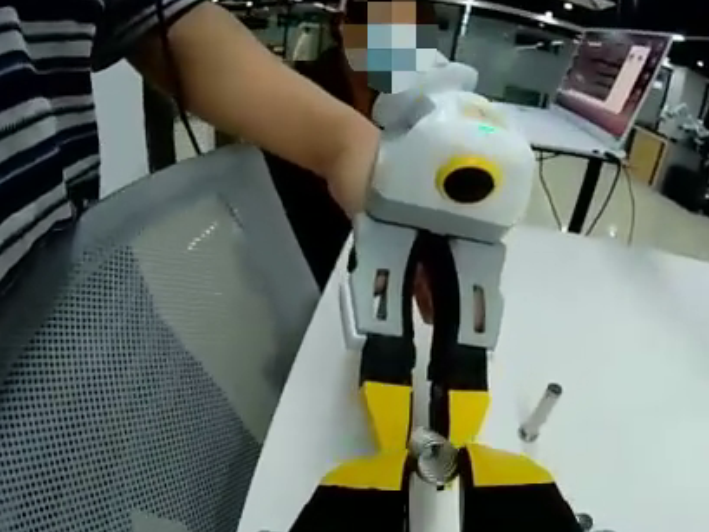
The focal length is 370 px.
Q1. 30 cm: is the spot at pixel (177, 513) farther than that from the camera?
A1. Nope

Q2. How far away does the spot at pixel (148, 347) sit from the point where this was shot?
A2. About 21.0 cm

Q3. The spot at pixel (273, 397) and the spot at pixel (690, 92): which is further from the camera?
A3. The spot at pixel (690, 92)

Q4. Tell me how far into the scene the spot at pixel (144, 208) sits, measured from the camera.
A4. About 22.5 cm

